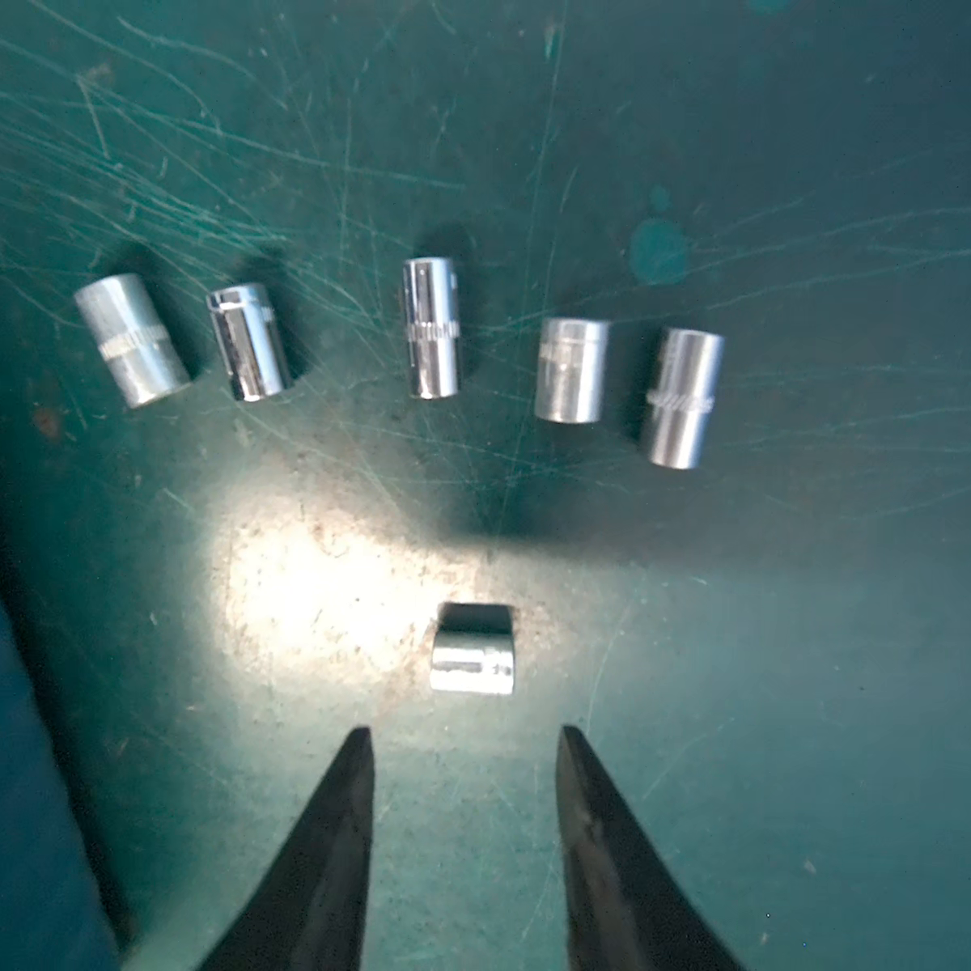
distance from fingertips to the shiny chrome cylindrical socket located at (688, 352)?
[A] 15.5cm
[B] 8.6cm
B
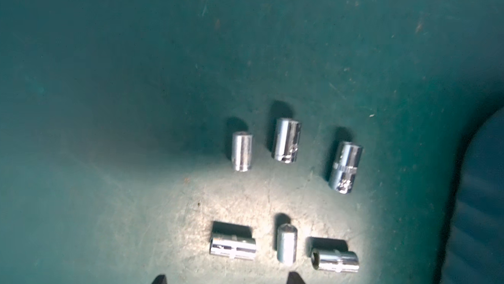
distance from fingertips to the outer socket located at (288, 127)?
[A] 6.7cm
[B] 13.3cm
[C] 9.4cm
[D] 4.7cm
A
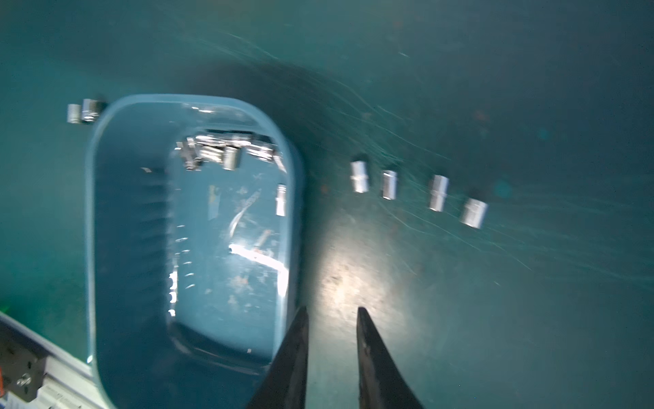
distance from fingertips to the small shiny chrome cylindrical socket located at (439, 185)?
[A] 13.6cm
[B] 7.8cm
A
